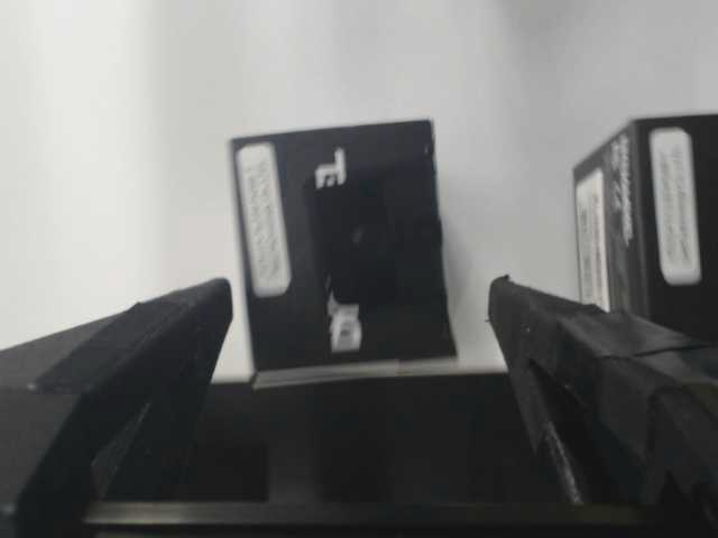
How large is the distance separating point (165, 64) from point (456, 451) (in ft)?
0.495

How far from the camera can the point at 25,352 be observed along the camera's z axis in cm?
10.1

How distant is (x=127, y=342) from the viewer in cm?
10.7

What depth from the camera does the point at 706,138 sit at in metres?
0.166

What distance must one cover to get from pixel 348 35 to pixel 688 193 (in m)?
0.111

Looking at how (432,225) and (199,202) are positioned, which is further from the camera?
(199,202)

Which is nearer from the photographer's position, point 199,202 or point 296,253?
point 296,253

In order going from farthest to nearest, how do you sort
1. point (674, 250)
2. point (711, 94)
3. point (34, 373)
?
1. point (711, 94)
2. point (674, 250)
3. point (34, 373)

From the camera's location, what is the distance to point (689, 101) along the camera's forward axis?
0.714 feet

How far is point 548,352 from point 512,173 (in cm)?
9.8

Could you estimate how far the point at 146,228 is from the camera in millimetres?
224

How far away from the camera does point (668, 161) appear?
167mm

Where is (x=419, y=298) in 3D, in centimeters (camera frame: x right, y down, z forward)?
(1.5, 0.4, 16.7)

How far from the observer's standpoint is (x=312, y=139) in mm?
169

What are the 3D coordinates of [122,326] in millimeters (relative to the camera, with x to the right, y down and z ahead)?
(-37, 7, 115)

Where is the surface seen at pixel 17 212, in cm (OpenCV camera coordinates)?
(-10.4, -2.1, 22.6)

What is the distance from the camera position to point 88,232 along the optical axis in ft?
0.738

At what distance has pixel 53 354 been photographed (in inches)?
3.94

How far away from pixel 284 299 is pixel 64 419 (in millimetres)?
88

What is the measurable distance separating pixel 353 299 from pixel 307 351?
16mm

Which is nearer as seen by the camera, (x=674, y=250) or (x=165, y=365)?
(x=165, y=365)

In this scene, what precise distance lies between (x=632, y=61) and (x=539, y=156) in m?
0.040

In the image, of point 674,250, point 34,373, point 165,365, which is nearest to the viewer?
point 34,373
